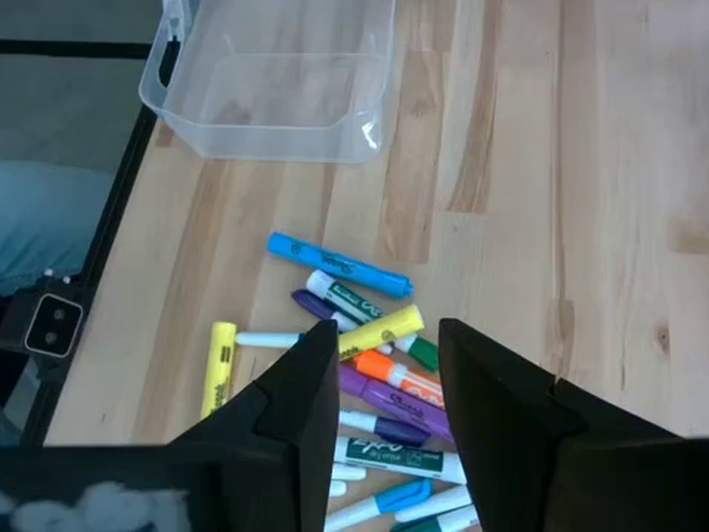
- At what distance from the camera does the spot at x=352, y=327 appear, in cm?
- Approx. 35.8cm
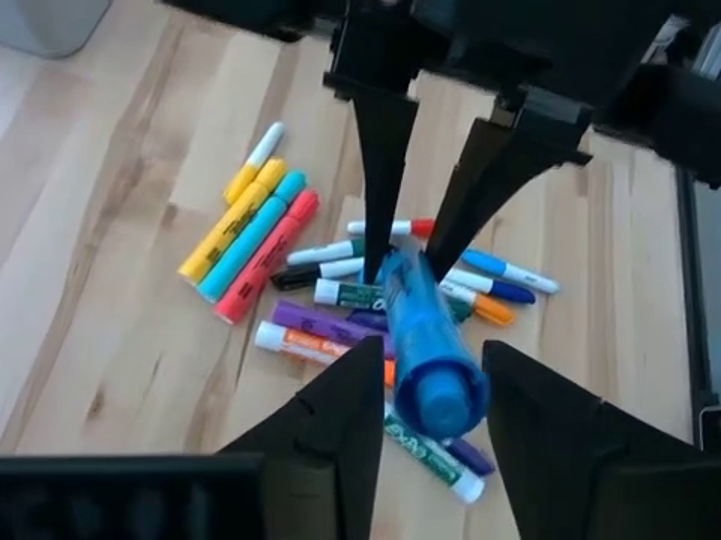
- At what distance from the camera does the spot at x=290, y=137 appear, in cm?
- Approx. 41.9cm
